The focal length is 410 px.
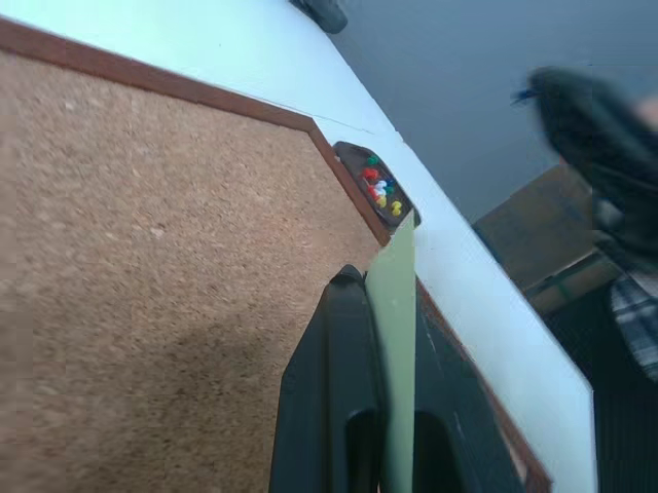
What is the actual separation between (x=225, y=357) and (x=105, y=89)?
0.123 m

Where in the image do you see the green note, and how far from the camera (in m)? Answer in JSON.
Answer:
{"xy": [398, 309], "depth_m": 0.069}

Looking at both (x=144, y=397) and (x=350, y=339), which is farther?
(x=144, y=397)

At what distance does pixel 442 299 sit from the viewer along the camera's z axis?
0.320 m

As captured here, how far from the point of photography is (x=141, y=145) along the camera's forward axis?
162 millimetres

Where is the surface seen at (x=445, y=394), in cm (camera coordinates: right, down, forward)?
(1.8, 2.2, 6.1)

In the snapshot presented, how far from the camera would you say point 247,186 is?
0.200 meters

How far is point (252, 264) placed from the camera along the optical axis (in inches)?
6.64

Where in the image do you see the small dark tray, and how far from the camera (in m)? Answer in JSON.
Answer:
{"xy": [346, 153], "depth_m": 0.328}

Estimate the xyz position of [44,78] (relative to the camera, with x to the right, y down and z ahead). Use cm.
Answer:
(-10.4, -6.3, 14.6)

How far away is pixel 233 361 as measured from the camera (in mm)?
133

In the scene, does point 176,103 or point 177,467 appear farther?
point 176,103

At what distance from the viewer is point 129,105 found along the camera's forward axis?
0.561ft

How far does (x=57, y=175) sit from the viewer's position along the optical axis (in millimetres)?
126

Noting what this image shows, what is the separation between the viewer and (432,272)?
0.337 m

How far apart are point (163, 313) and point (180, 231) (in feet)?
0.120

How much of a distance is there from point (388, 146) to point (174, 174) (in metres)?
0.353

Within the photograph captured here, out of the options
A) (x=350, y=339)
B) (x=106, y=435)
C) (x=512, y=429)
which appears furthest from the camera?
(x=512, y=429)

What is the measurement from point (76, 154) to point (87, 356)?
0.073 meters
